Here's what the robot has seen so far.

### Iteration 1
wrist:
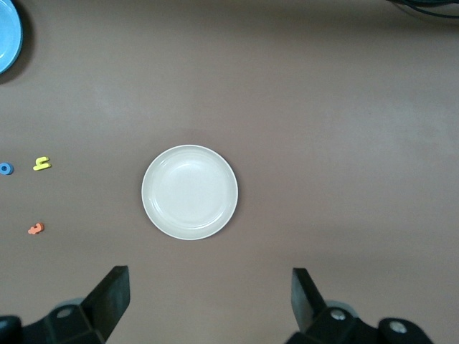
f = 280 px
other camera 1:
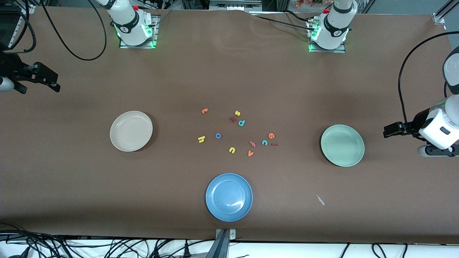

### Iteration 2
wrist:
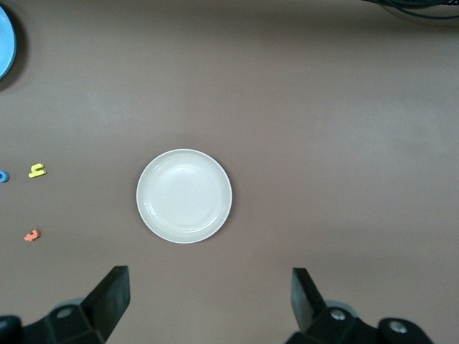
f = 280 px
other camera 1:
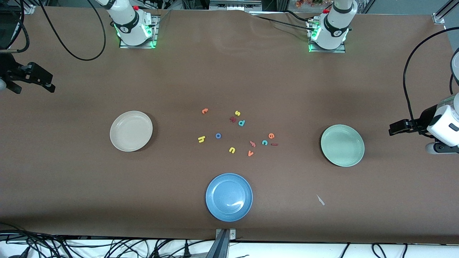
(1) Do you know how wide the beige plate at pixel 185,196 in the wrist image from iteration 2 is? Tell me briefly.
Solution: The beige plate at pixel 185,196 in the wrist image from iteration 2 measures 202 mm across.
